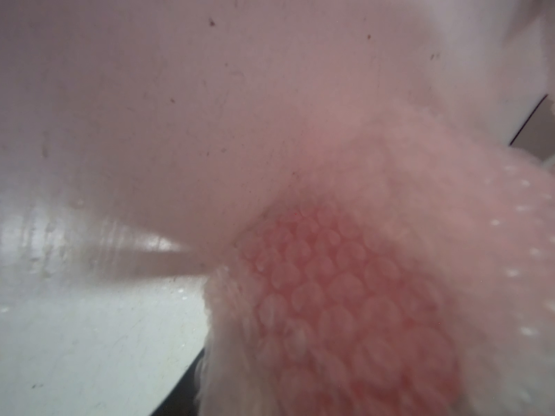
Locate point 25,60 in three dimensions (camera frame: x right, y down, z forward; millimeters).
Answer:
(-59, -32, 56)

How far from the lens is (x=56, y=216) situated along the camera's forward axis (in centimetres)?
7.2

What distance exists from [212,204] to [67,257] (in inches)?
1.90

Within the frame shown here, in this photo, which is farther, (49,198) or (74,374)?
(74,374)

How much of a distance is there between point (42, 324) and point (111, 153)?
0.062 m

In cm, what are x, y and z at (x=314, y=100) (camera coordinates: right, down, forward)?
(1.6, -4.2, 9.6)

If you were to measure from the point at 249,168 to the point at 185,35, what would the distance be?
0.045 metres

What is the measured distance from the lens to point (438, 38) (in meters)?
0.117

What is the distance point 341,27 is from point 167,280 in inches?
4.67

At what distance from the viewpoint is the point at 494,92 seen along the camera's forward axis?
0.172 meters

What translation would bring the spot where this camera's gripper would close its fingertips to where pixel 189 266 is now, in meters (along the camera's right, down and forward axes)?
(-0.041, -0.026, 0.007)

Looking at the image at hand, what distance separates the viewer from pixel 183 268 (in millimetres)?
101

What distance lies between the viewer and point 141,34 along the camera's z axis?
0.063 metres

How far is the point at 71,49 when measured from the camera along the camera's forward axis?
0.058 metres

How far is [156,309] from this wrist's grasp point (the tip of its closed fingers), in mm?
57

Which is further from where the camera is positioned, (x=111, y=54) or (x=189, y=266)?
(x=189, y=266)

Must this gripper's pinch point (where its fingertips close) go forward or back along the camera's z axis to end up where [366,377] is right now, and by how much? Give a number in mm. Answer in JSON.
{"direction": "back", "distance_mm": 46}

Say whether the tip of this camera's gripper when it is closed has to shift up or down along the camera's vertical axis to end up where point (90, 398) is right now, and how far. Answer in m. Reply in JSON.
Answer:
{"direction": "down", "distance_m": 0.029}

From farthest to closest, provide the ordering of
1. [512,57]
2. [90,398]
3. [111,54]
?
[512,57]
[90,398]
[111,54]

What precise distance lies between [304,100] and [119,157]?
6.8 centimetres

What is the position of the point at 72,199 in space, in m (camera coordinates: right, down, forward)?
(-0.061, -0.002, 0.072)

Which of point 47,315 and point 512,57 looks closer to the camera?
point 47,315

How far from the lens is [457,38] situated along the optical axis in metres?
0.125

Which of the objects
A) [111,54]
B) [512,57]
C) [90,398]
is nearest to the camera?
[111,54]

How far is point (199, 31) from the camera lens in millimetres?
68

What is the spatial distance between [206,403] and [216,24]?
0.100 meters

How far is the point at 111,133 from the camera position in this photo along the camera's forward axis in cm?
6.9
